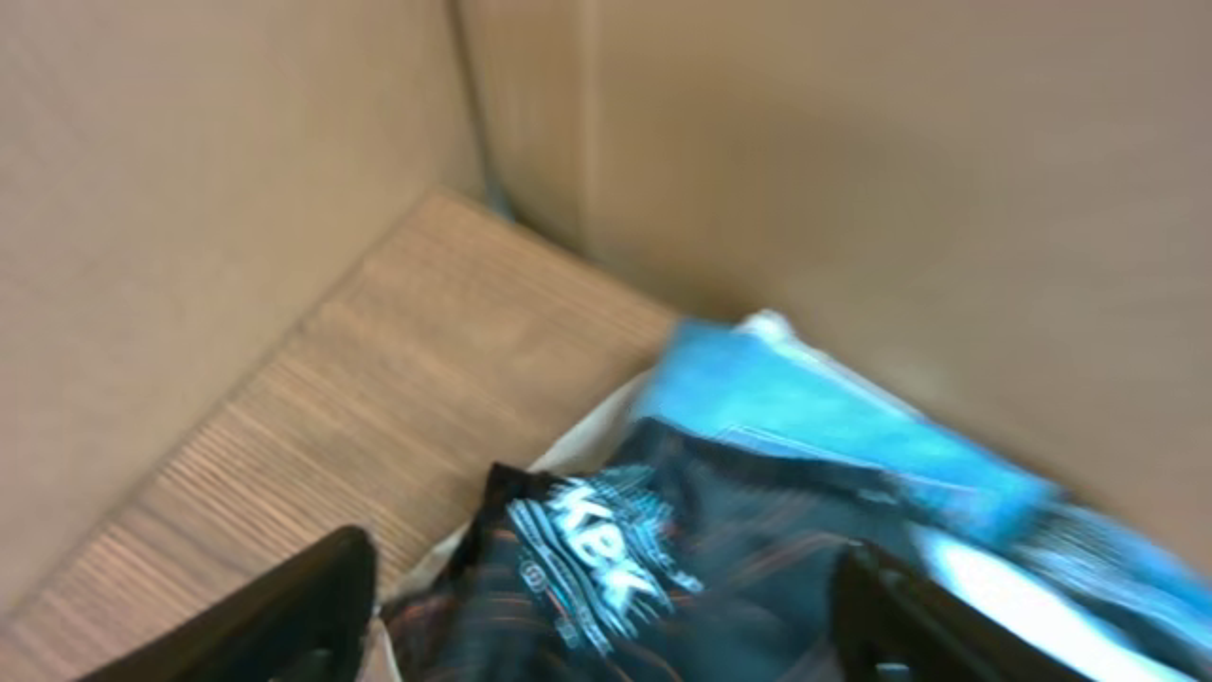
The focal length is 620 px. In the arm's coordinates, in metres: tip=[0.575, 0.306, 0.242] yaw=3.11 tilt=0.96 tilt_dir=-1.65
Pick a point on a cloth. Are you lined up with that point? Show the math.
Cloth: pixel (641, 571)
Spot straight below the gripper: (576, 627)
Gap right in the picture ~ 0.025 m
Gap up in the picture ~ 0.022 m
Picture right, in the arm's axes = (cos(yaw), sin(yaw)) = (cos(3.11), sin(3.11)) = (-1.000, 0.032)
Picture up, in the arm's axes = (-sin(yaw), cos(yaw)) = (-0.032, -1.000)
Move = gap right * picture right + gap up * picture up = 0.025 * (-1.000, 0.032) + 0.022 * (-0.032, -1.000) = (-0.026, -0.021) m
New position = tip + move = (0.575, 0.306) + (-0.026, -0.021) = (0.549, 0.285) m
Length of the move = sqrt((-0.026)**2 + (-0.021)**2) = 0.033 m
Lined up (within 0.02 m)? 0.033 >= 0.02, so no
